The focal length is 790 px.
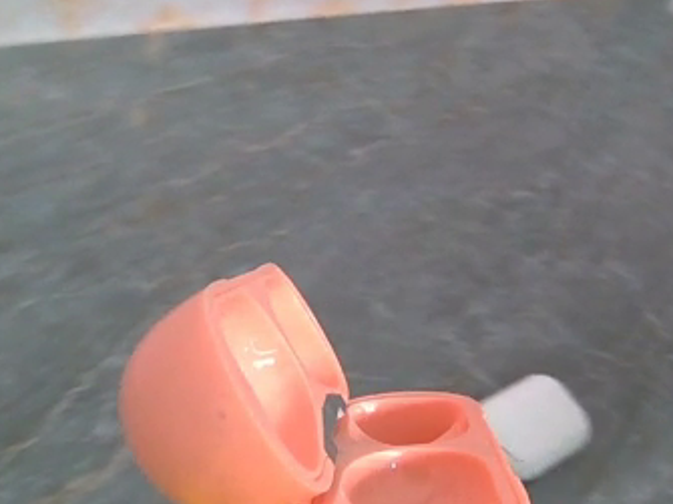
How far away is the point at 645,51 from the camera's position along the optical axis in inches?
28.65

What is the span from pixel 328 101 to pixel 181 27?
136 millimetres

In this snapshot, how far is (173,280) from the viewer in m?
0.42

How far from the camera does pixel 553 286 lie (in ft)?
1.57

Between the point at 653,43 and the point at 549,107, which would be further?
the point at 653,43

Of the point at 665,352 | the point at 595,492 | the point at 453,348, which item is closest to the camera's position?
the point at 595,492

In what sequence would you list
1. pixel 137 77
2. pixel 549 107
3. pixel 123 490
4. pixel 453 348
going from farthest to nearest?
pixel 549 107, pixel 137 77, pixel 453 348, pixel 123 490

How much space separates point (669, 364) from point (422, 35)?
1.116ft

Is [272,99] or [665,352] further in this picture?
[272,99]

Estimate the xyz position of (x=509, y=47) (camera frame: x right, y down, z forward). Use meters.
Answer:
(0.149, -0.176, 0.669)

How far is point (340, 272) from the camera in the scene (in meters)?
0.45

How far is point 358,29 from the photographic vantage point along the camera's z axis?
2.076 feet

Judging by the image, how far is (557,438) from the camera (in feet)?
1.24

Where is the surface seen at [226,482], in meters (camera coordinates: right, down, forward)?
(-0.009, 0.019, 0.067)

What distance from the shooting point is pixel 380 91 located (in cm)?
58.1

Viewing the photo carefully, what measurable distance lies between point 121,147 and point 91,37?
112mm

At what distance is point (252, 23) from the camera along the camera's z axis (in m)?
0.64

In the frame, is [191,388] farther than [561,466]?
No

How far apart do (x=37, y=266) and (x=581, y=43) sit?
51.8 centimetres

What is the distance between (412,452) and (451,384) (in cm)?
34.6

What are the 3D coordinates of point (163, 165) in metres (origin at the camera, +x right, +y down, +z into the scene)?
(-0.100, -0.051, 0.477)

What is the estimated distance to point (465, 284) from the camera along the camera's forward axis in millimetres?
464

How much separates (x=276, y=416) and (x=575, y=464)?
1.181 ft
